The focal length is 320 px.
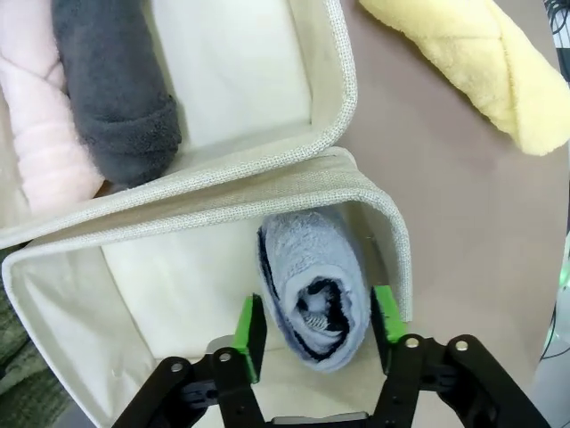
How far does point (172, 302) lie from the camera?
0.33 metres

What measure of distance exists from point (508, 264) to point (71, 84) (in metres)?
0.47

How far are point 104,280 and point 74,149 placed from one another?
5.82 inches

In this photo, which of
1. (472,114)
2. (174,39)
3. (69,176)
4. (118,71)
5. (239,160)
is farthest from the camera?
(472,114)

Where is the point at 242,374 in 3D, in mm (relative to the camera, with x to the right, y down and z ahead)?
(-13, 48, 91)

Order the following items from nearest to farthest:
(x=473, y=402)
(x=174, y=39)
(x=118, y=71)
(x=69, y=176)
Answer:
(x=473, y=402), (x=118, y=71), (x=69, y=176), (x=174, y=39)

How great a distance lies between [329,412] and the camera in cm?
24.7

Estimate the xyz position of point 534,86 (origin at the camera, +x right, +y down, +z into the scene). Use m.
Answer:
(0.198, -0.103, 0.184)

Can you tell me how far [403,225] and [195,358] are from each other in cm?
30.2

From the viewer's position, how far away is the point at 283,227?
0.515 feet

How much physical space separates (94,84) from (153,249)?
0.571ft

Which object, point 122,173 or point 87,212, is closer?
point 87,212

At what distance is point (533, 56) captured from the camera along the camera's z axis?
0.591ft

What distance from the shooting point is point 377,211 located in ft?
0.54

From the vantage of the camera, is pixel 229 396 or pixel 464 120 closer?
pixel 229 396

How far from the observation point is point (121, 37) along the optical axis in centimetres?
18.2

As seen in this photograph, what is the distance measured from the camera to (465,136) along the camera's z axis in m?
0.27

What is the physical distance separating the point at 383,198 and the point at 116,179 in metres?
0.19

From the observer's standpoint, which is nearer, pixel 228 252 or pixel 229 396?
pixel 229 396

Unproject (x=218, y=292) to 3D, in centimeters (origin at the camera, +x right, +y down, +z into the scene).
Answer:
(-6.7, 7.6, 32.1)

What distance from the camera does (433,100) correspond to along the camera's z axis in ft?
0.86

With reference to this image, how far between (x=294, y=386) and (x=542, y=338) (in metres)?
0.40

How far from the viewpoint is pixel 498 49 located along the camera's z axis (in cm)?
17.8
